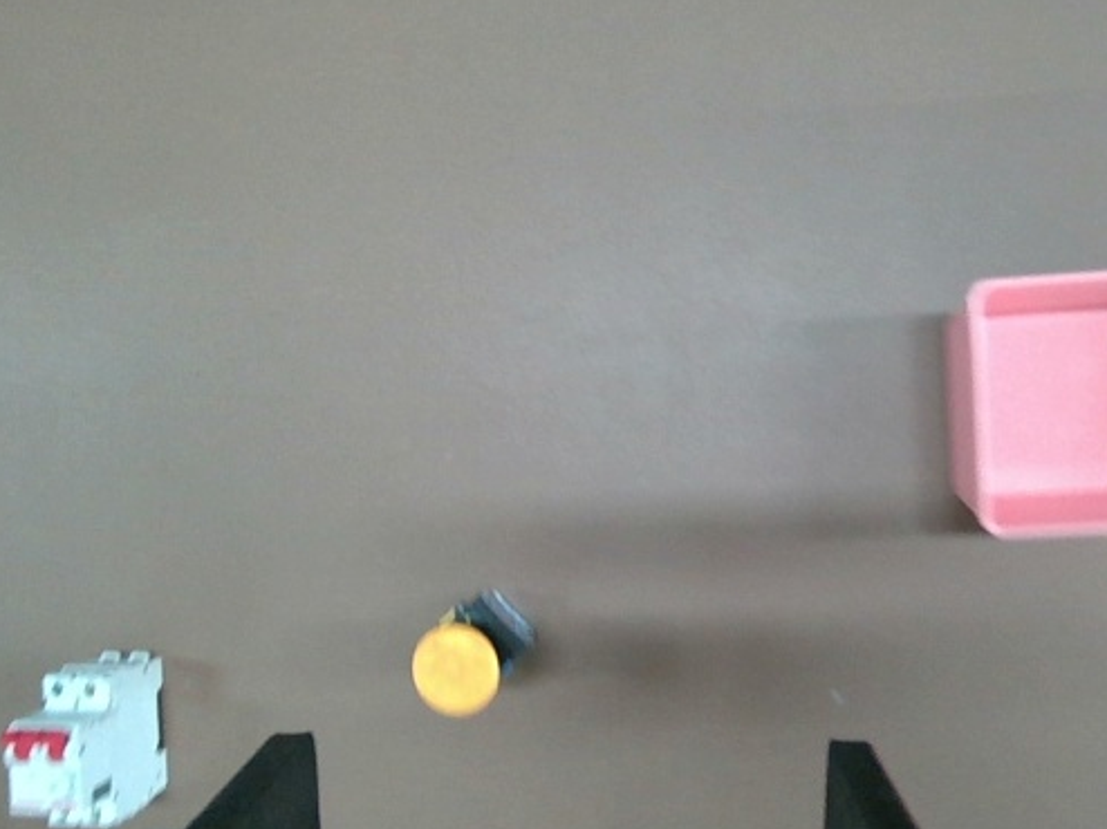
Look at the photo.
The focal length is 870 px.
[request] What's the yellow button at 456,657's width? [mm] Roughly is fine. Don't use digits.
[reply] thirty-eight millimetres
[request] Quick one: depth of the yellow button at 456,657? [mm] Roughly is fine. Don't use digits.
[reply] three hundred eighty-one millimetres
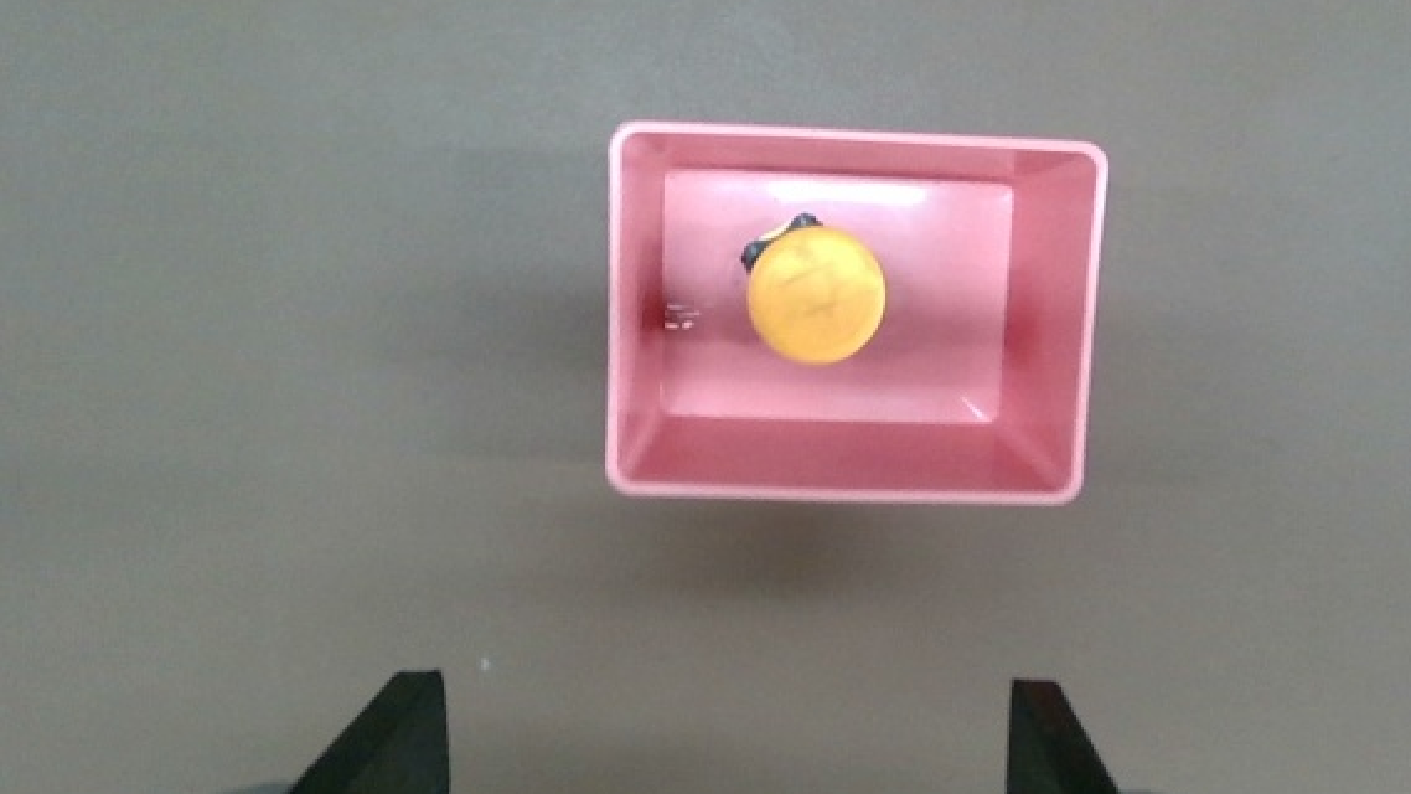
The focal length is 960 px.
[request] Quick one: depth of the yellow button at 819,289? [mm] Roughly is fine. Don't use digits.
[reply] two hundred sixty-eight millimetres
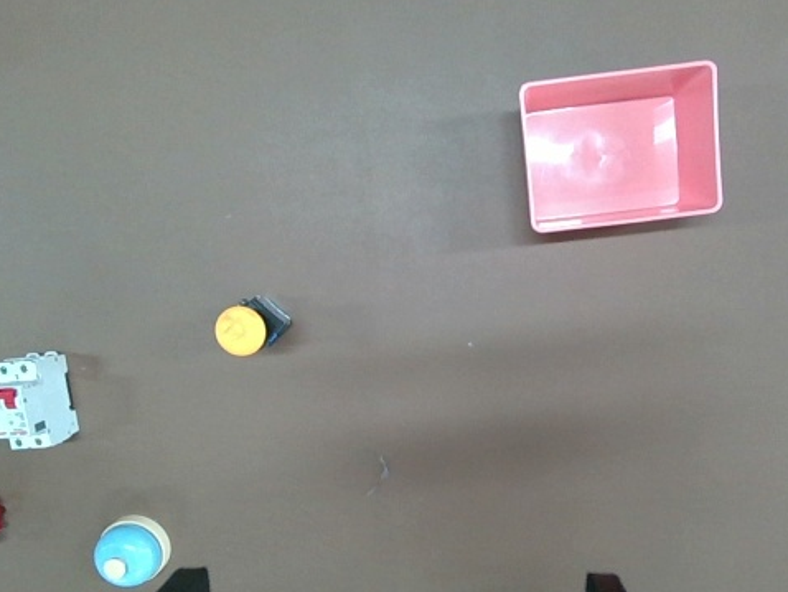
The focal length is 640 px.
[request] Quick one: depth of the yellow button at 238,328? [mm] Roughly is fine. Don't use digits.
[reply] four hundred eighty-nine millimetres
